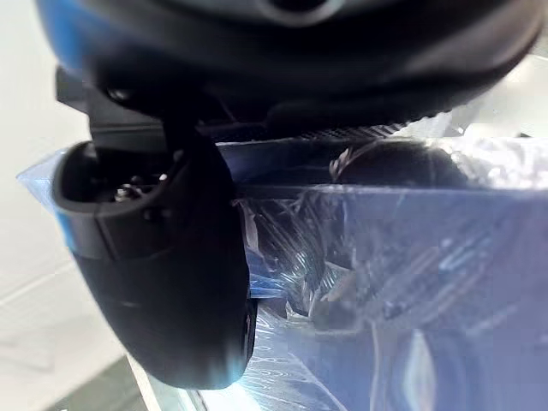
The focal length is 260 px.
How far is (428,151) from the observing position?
7.5 cm

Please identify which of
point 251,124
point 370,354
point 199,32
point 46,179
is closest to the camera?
point 199,32

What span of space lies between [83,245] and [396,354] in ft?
0.33

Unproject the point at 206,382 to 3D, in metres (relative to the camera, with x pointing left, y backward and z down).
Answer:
(0.021, -0.075, 0.050)

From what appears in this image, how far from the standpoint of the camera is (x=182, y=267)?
0.06 m

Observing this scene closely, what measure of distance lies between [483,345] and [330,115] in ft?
0.28

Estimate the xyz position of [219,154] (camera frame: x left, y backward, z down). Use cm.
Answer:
(1.5, -6.6, -1.4)

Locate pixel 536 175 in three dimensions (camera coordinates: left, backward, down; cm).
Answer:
(-6.7, -6.7, -0.9)

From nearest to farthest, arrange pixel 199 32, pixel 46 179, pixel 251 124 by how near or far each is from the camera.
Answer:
pixel 199 32
pixel 251 124
pixel 46 179

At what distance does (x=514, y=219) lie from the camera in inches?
2.62

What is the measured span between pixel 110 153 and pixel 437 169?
0.259 ft

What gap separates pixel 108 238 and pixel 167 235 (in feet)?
0.03

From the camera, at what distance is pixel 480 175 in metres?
0.07

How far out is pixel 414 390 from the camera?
102 mm

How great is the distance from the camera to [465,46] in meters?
0.05

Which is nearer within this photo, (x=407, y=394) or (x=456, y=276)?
(x=456, y=276)

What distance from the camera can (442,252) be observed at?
74 millimetres

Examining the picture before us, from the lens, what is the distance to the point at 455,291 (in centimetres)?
7.7

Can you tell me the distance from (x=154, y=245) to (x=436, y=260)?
0.243ft

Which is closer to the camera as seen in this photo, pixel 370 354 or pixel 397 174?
pixel 397 174

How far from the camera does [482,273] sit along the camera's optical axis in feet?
0.24

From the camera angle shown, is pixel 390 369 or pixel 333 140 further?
pixel 390 369
